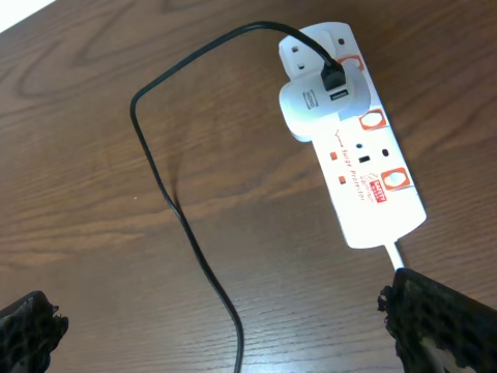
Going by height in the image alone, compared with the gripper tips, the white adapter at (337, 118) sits higher.
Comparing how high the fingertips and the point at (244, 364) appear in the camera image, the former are higher.
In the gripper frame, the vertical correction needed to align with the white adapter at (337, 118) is 0.9 centimeters up.
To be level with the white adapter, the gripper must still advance 19.1 centimeters.
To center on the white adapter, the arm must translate right.
